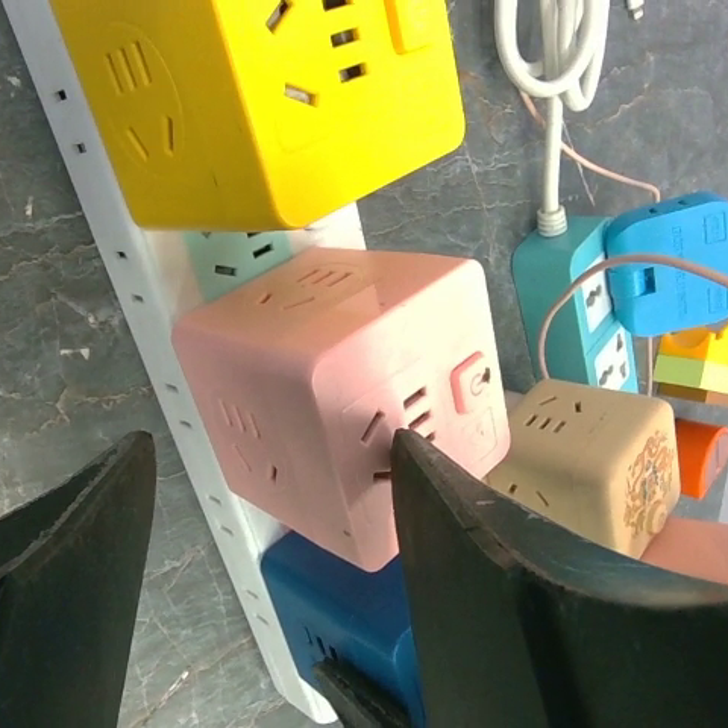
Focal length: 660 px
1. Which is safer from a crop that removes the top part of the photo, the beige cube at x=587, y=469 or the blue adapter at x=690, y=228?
The beige cube
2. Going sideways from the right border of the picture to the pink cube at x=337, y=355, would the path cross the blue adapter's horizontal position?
Yes
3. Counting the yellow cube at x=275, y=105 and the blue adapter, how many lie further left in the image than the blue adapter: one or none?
One
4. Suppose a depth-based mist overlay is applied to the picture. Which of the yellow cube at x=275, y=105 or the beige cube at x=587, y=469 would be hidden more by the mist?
The beige cube
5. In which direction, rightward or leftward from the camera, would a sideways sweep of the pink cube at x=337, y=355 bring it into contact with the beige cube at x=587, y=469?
Rightward
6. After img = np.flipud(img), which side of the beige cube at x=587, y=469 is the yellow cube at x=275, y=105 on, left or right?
Left
